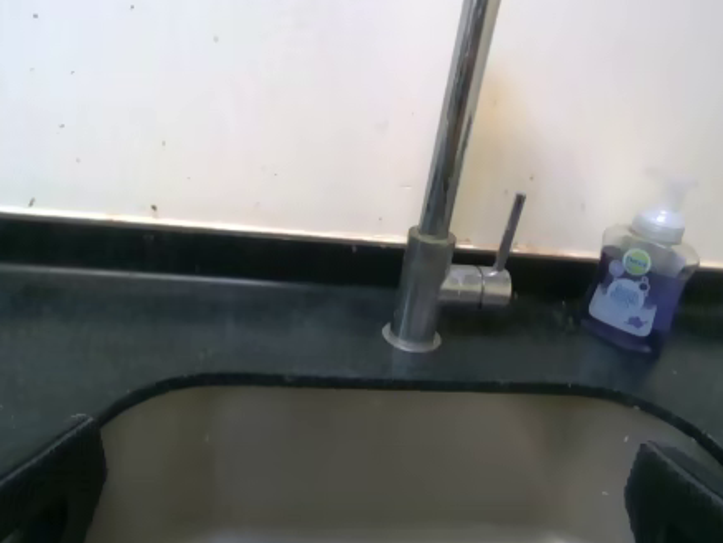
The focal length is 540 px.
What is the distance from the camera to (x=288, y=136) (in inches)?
18.30

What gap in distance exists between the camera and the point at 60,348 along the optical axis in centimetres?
37.3

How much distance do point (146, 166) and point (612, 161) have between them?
0.428 m

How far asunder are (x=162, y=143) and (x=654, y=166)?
0.458m

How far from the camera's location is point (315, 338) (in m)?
0.424

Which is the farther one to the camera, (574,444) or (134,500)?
(574,444)

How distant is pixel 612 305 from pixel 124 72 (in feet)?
1.505

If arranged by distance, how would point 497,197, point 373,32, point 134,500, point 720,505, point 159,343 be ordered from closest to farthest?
point 720,505
point 134,500
point 159,343
point 373,32
point 497,197

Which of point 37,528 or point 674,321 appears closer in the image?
point 37,528

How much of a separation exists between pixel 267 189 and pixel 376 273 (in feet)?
0.410

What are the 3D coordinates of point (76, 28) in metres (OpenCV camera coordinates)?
(-0.219, -0.187, 0.415)

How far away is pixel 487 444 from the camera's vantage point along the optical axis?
0.409m

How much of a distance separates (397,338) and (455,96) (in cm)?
18.8

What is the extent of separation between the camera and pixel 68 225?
0.456 metres

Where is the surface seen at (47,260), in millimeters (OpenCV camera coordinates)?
(-270, -9, 465)

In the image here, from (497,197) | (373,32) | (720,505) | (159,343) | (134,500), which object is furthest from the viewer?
(497,197)

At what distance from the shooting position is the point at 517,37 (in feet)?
1.516

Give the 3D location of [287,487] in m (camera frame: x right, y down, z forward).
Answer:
(-0.055, 0.159, 0.399)

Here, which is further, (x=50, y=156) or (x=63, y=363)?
(x=50, y=156)

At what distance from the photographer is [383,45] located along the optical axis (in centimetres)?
44.7

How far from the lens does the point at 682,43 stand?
480mm

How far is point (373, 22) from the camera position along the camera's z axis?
1.441 ft

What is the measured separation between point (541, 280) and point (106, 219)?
0.410 meters
